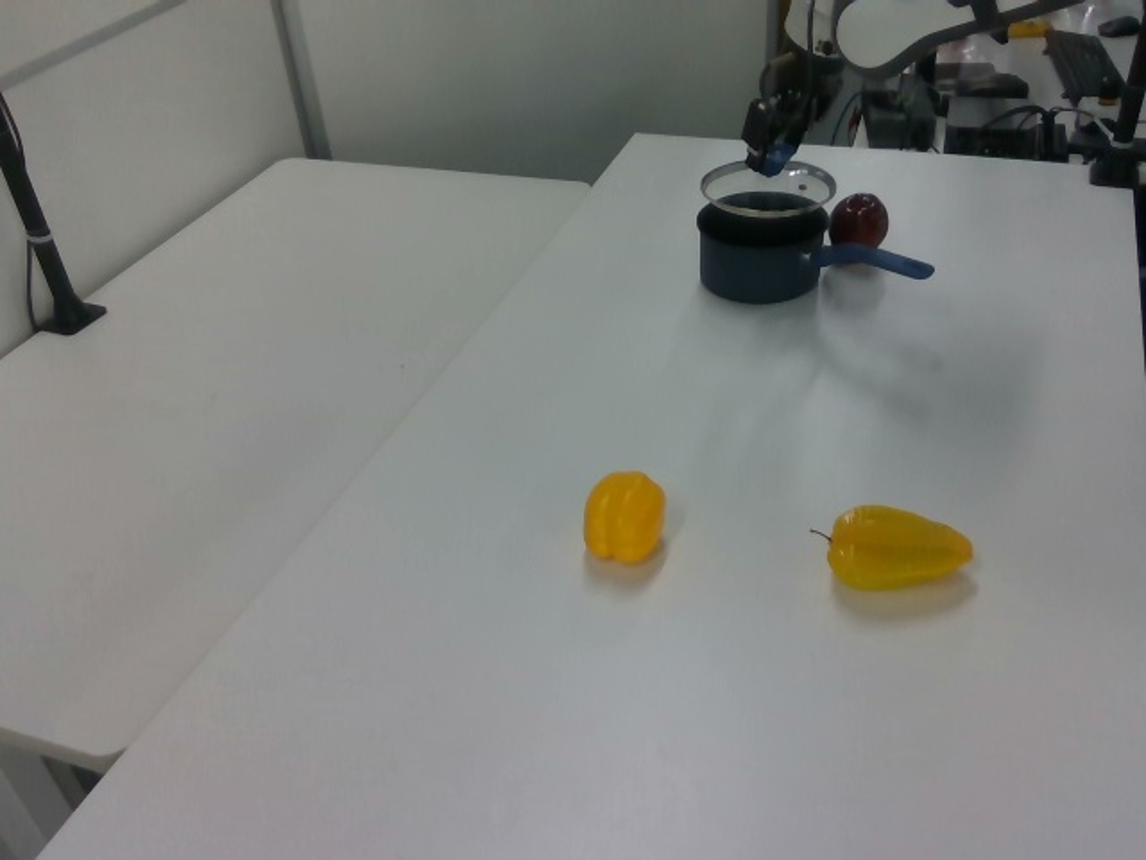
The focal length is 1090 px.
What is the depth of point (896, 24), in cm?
102.8
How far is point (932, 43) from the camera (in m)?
1.027
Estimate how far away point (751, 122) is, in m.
1.277
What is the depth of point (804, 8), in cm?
117.2
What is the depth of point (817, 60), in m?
1.216
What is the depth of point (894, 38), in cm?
103.6
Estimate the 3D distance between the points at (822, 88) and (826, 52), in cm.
6.2
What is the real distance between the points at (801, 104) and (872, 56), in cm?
22.0
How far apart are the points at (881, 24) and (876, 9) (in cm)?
1.4
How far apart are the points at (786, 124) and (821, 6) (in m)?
0.159
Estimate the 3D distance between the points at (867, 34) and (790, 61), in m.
0.191
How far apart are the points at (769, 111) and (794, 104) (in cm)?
4.4
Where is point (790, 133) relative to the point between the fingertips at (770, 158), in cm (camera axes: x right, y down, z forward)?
2.4, -3.1, -0.3
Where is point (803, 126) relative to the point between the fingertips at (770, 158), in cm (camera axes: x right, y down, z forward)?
3.5, -3.4, -2.3
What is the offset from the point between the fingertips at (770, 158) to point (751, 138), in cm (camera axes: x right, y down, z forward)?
-3.6, -0.6, -7.0
